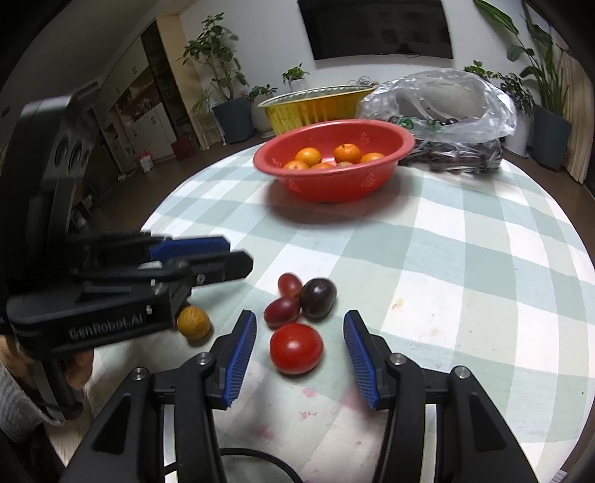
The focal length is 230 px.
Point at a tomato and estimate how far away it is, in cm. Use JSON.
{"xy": [296, 346], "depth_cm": 11.9}
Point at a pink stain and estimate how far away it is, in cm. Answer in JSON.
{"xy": [263, 431], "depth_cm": 10.6}
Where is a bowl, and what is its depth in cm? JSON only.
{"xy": [335, 185], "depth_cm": 20.7}
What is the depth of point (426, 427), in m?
0.09
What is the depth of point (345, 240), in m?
0.20
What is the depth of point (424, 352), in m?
0.12
